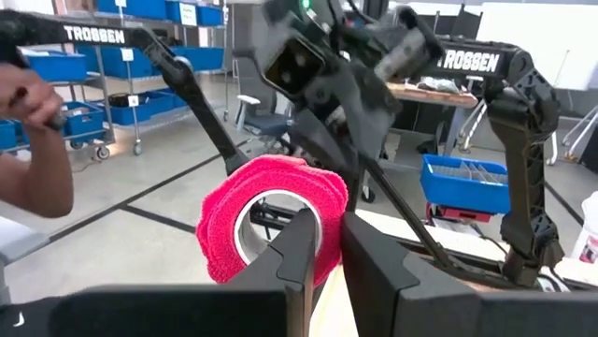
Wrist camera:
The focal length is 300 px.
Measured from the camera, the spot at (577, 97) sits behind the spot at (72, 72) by 1.31 m.
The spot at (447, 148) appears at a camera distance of 2.56 m.
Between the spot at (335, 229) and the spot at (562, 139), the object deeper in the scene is the spot at (562, 139).
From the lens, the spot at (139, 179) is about 2.72 m away.
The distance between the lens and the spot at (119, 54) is 2.91 m.
